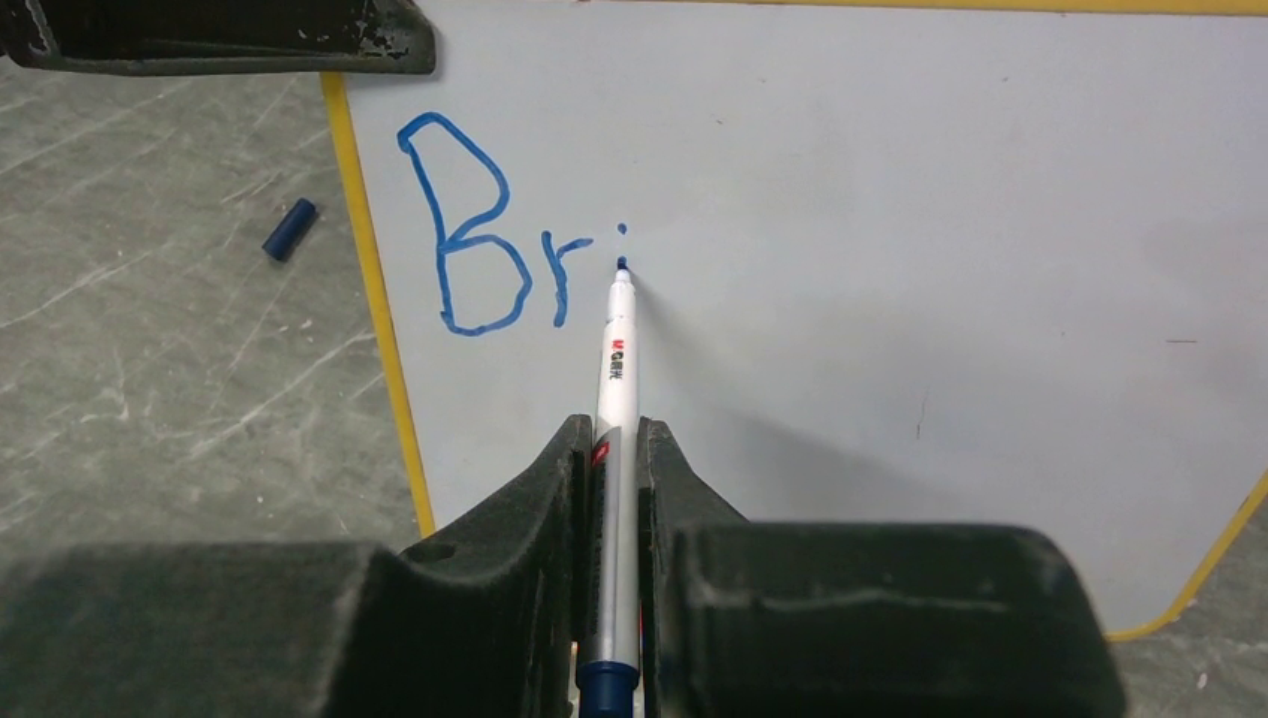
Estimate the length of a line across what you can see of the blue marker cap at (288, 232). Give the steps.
Actual span ≈ 4.2 cm
Edge pixels: (270, 257), (312, 202)
Span in the image = √((312 - 270)² + (257 - 202)²) = 69 px
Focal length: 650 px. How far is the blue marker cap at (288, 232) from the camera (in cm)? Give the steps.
Depth = focal length · actual span / span in the image = 650 · 4.2 / 69 = 39.6 cm
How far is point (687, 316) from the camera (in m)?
0.22
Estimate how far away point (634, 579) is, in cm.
11.4
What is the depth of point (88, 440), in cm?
35.3
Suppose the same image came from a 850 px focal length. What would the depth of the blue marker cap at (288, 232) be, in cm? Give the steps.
Depth = focal length · actual span / span in the image = 850 · 4.2 / 69 = 51.7 cm
